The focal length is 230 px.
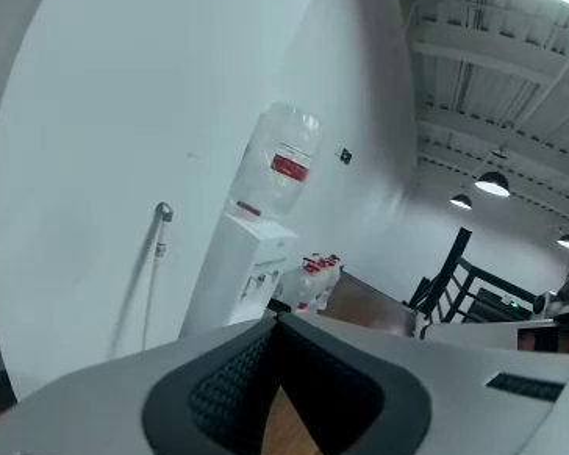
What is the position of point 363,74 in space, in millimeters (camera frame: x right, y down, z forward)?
(596, -1122, 1479)

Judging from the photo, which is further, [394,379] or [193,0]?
[193,0]

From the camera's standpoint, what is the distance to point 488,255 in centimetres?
431.5

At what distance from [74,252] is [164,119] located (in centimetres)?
31.1

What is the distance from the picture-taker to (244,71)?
47.7 cm

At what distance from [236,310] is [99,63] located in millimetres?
850

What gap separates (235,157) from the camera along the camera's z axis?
0.592 meters

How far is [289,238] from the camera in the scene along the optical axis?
3.099ft

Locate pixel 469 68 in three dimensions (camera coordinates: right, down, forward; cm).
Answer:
(237.4, -193.6, 212.0)

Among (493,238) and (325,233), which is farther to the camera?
(493,238)

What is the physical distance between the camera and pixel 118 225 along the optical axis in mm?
417

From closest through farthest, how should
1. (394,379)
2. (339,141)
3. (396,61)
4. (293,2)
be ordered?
(394,379) → (293,2) → (339,141) → (396,61)

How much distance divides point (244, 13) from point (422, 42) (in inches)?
93.24

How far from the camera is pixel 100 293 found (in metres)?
0.445

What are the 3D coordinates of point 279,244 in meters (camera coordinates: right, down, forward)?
(-0.021, 0.066, 0.895)

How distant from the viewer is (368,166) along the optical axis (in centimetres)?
239.8

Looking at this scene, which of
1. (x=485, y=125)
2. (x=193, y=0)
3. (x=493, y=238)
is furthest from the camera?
(x=493, y=238)

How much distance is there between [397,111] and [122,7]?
9.785ft

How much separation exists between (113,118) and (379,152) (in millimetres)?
2659

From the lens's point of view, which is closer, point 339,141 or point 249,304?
point 249,304

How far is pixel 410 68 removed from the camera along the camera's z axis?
88.96 inches

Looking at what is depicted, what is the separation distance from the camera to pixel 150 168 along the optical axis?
42.0 cm

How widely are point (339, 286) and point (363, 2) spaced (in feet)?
9.642
